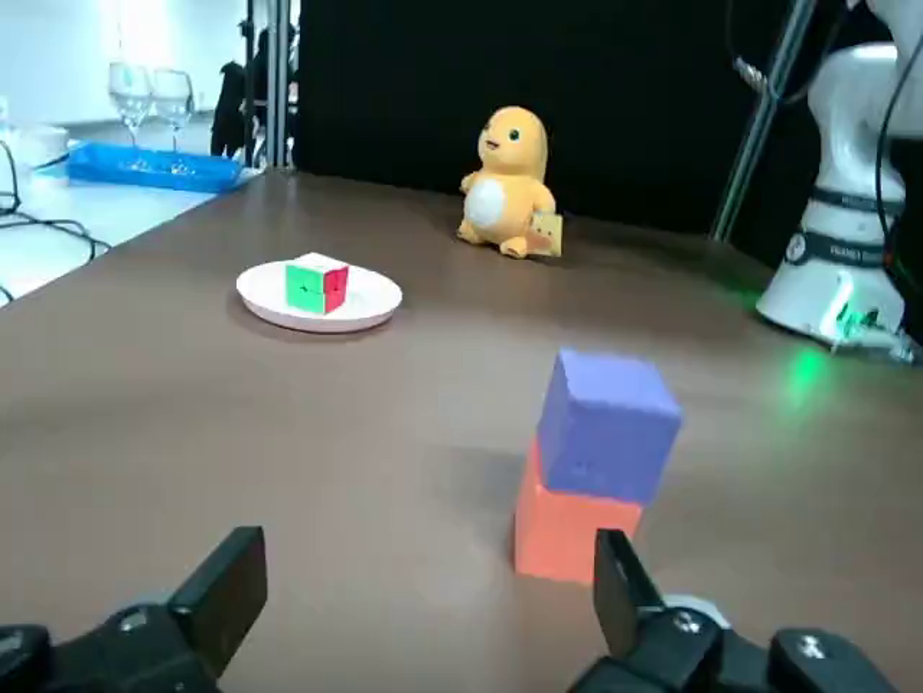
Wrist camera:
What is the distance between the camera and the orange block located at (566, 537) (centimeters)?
32.0 centimetres, roughly.
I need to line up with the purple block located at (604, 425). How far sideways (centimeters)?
Around 7.8 centimetres to the right.
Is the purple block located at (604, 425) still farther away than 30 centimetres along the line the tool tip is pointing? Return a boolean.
false
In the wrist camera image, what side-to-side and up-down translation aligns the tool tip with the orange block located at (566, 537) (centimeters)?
6.4 centimetres to the right and 7.5 centimetres down.
